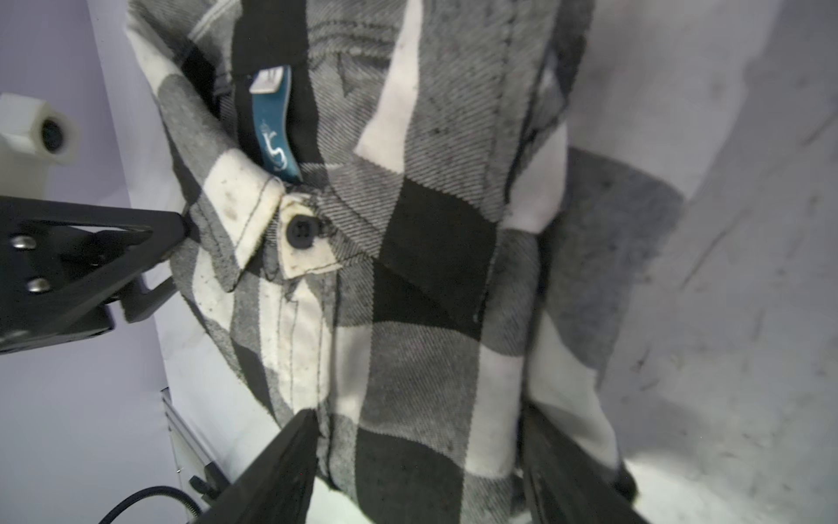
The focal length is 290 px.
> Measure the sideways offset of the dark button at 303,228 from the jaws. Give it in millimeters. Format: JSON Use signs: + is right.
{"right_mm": -36}
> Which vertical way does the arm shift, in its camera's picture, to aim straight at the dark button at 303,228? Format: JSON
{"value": "up"}
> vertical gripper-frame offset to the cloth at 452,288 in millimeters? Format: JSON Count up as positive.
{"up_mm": 45}
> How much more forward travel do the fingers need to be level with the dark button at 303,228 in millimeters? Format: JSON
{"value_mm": 31}
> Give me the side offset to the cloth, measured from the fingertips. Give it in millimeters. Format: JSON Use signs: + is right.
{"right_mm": 11}
